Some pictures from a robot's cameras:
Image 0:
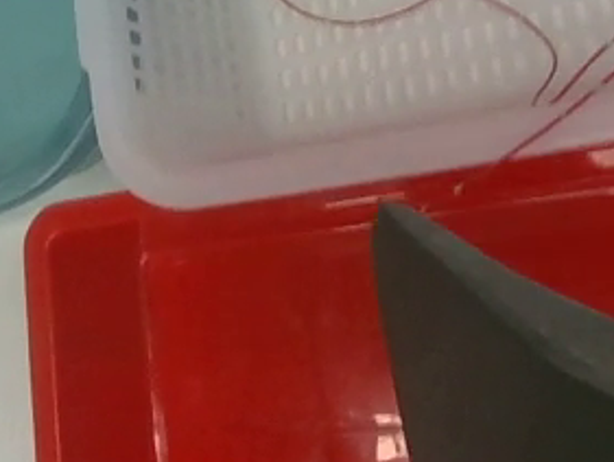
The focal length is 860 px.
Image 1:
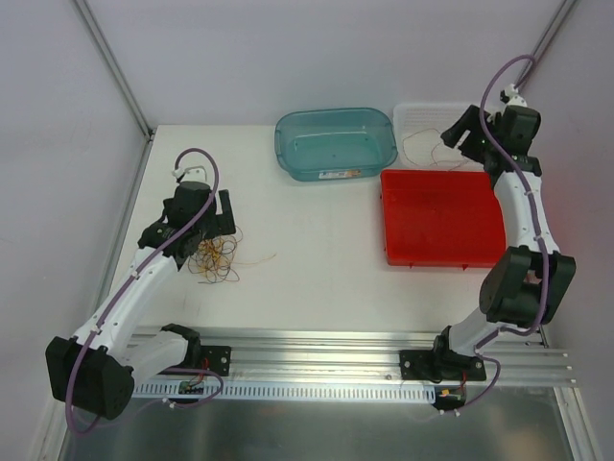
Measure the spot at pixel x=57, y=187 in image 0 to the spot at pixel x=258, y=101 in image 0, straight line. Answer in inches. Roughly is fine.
5 inches
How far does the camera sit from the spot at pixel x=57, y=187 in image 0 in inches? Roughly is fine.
17 inches
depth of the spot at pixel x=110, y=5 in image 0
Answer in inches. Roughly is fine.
13 inches
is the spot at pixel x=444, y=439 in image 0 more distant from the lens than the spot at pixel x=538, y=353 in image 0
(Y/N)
Y
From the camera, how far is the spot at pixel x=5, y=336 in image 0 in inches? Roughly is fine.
18 inches
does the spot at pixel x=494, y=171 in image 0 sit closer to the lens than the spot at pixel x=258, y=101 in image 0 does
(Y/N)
Y
